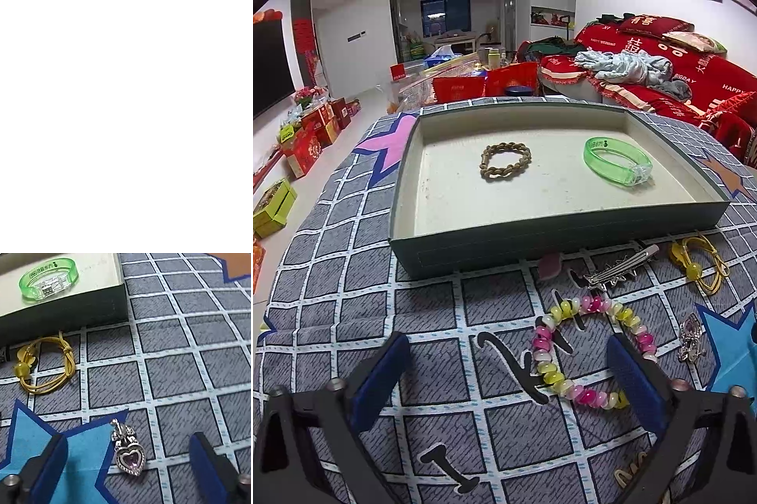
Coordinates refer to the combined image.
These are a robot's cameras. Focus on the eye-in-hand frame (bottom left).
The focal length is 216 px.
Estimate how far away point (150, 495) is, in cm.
11.0
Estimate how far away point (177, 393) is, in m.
0.14
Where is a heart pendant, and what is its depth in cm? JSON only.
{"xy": [130, 455], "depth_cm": 12.1}
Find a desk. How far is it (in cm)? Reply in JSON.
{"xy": [239, 360], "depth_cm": 15.1}
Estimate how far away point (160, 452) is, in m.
0.12
